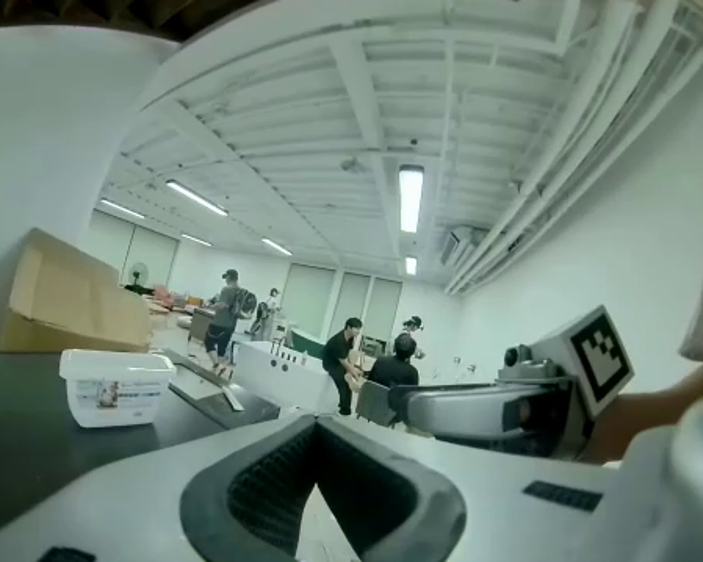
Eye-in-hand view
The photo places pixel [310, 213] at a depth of 386 cm.
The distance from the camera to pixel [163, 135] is 205 cm.
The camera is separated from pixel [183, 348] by 350 cm.
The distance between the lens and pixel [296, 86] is 149 cm.
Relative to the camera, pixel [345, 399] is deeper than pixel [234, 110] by 113 cm.
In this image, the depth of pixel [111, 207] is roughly 320 cm.
